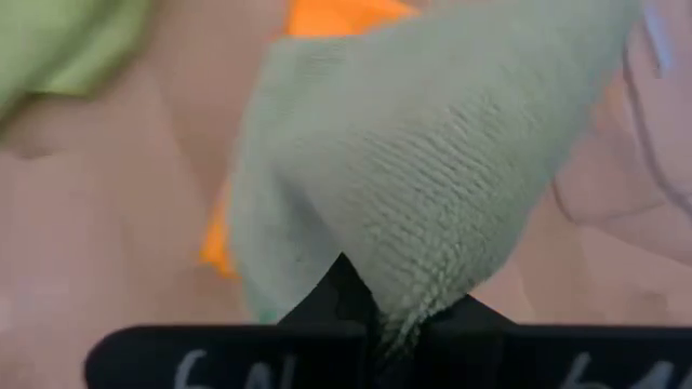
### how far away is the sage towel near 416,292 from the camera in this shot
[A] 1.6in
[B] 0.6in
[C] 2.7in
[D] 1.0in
C

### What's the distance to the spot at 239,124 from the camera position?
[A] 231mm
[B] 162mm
A

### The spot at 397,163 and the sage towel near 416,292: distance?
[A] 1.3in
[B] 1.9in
A

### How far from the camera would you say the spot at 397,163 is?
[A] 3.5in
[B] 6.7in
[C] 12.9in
A

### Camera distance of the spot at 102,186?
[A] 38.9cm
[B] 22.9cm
B

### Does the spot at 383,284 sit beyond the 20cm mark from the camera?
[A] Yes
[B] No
B

